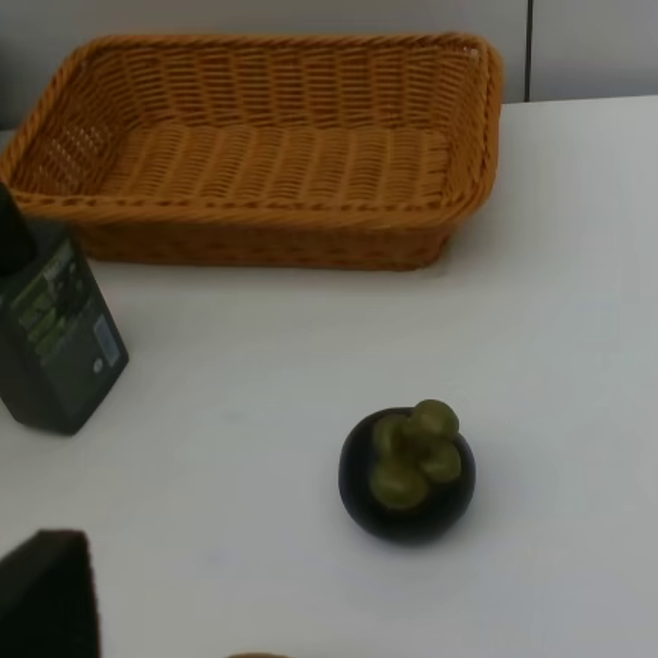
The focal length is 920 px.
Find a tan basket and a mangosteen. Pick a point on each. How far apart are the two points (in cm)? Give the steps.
Tan basket: pixel (270, 247), depth ≈ 55.9 cm
Mangosteen: pixel (407, 472), depth ≈ 40.4 cm
Offset in the image plane ≈ 13.9 cm
Depth offset = 55.9 - 40.4 = 15.5 cm
Total distance = sqrt(offset in the image plane^2 + depth offset^2) = sqrt(13.9^2 + 15.5^2) = 20.8 cm
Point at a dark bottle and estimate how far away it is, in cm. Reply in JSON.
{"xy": [37, 326], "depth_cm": 44.5}
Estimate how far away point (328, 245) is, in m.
0.549
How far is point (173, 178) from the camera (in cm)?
66.1
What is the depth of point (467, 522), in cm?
44.0
